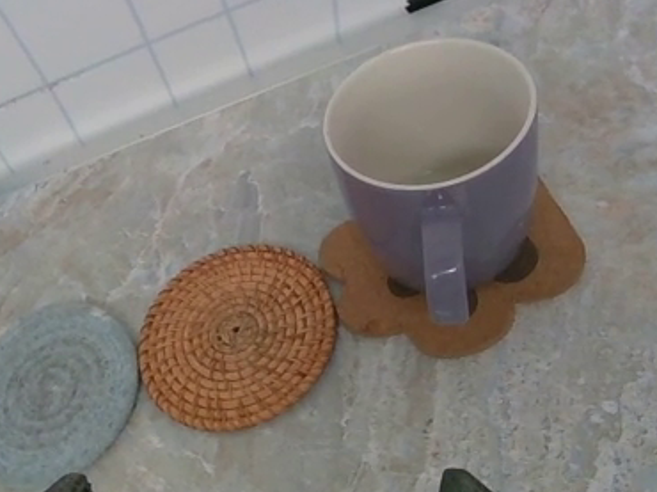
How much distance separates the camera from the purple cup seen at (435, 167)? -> about 37.3cm
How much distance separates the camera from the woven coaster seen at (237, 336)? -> about 35.3cm
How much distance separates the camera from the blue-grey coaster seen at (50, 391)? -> about 35.7cm
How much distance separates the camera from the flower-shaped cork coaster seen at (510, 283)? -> about 33.5cm
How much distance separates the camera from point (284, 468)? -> about 31.2cm
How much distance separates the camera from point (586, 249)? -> about 34.5cm
